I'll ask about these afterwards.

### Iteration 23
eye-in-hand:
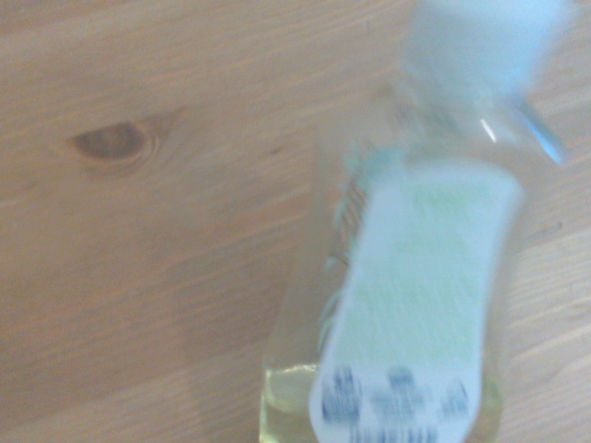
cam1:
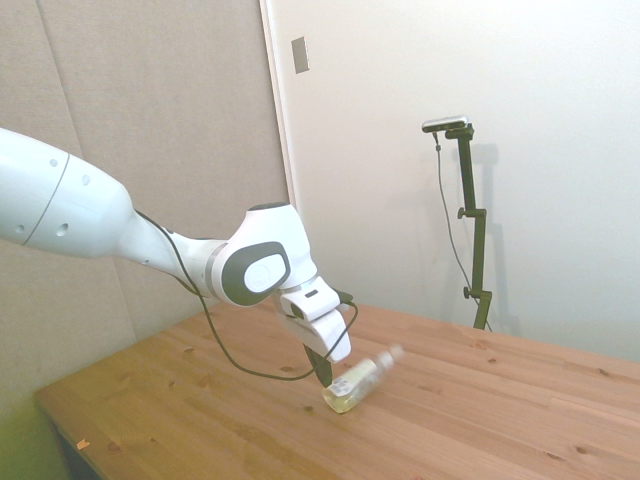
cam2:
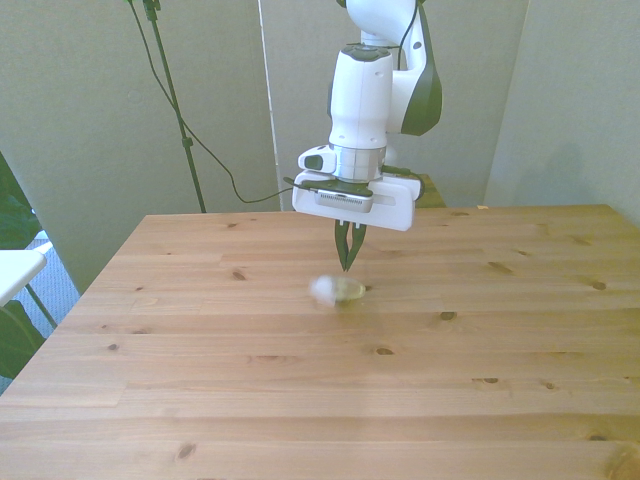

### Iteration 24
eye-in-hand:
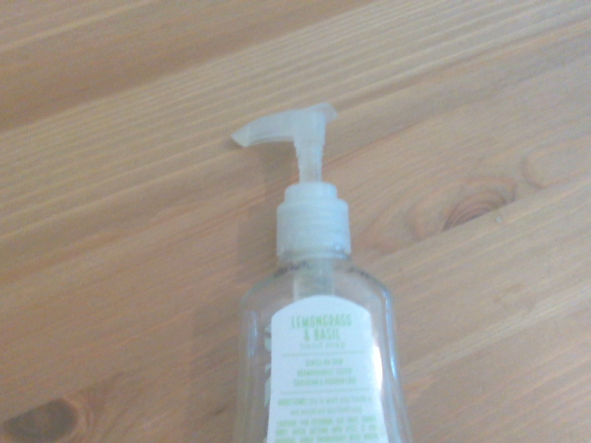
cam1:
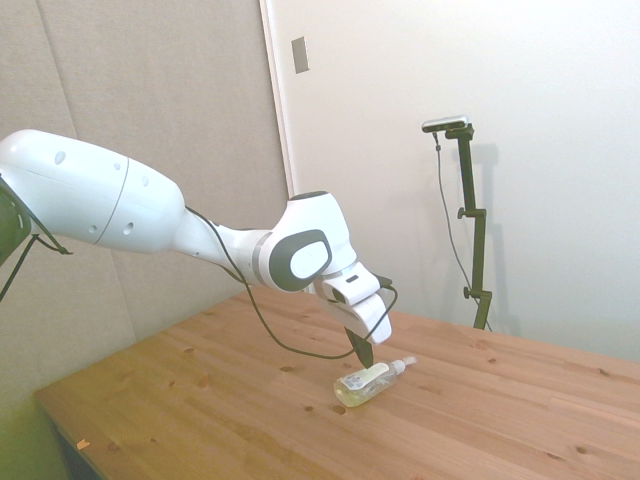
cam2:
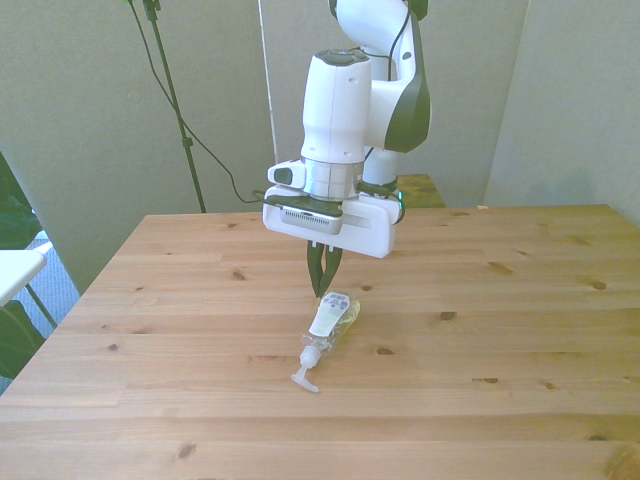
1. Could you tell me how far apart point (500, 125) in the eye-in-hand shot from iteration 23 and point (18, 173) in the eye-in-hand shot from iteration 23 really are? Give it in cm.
18.7
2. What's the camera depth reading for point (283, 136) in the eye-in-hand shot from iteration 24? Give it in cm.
23.3
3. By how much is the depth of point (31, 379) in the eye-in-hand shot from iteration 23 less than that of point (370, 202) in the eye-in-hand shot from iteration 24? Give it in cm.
3.4
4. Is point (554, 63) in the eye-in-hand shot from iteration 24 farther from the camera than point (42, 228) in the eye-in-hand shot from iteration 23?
yes
